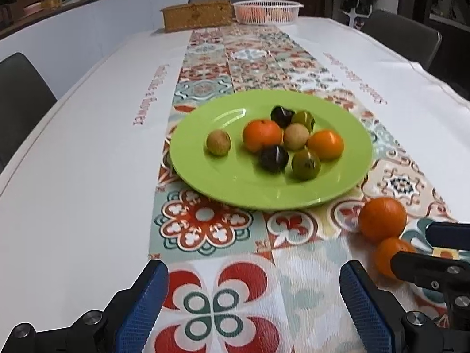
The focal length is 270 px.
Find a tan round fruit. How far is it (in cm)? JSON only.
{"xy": [218, 144], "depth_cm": 27.3}
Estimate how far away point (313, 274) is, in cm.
19.3
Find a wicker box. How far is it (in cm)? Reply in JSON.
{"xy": [211, 13], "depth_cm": 82.7}
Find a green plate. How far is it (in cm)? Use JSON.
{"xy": [233, 180], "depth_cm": 25.4}
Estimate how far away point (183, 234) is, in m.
0.221
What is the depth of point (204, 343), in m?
0.158
